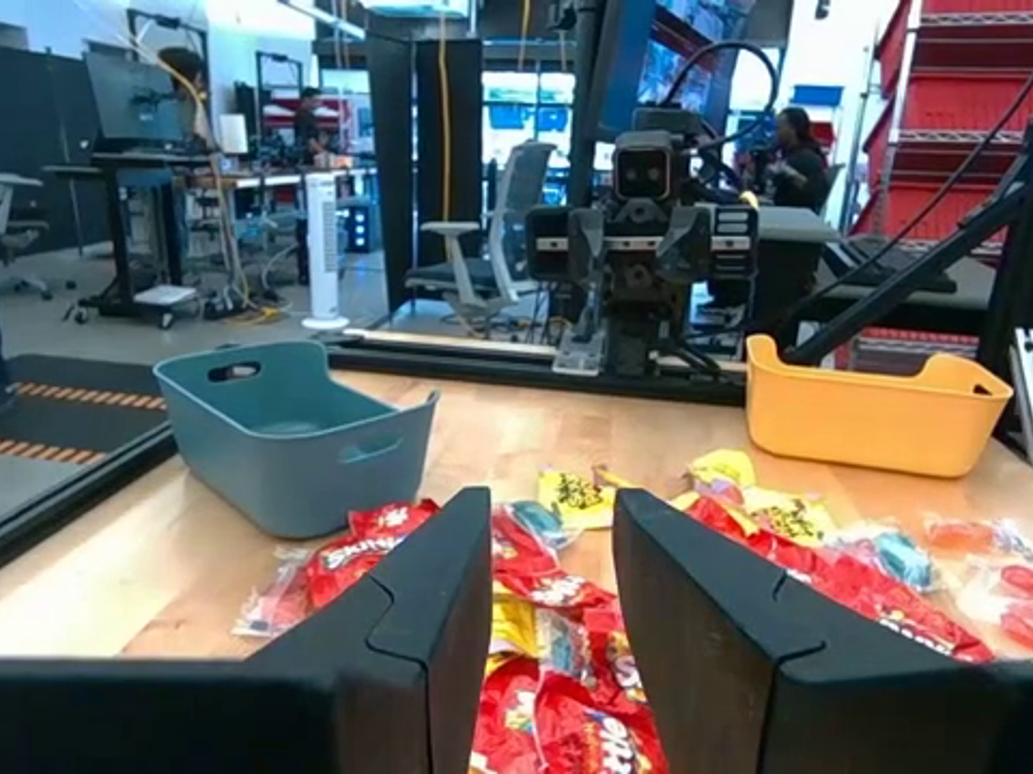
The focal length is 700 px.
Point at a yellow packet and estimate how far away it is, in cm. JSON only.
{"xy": [790, 514], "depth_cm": 48.2}
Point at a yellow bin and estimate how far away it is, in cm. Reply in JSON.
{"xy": [892, 422], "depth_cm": 57.2}
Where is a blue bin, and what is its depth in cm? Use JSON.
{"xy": [308, 452], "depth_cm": 41.5}
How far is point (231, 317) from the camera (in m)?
4.185
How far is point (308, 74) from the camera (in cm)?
461.3
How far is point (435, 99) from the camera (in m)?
2.903
